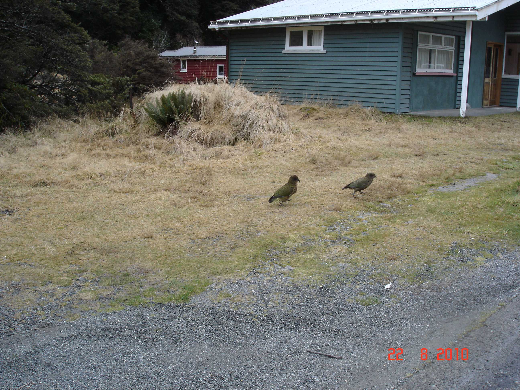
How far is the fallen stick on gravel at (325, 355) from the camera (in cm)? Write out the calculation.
Edges: (307, 351), (342, 358)
Physical size ≈ 20.6 cm
Size in the image = √((342 − 307)² + (358 − 351)²) = 36 px
Focal length ≈ 470 px
Distance = focal length × physical size ÷ size in the image = 470 × 20.6 ÷ 36 = 268.9 cm
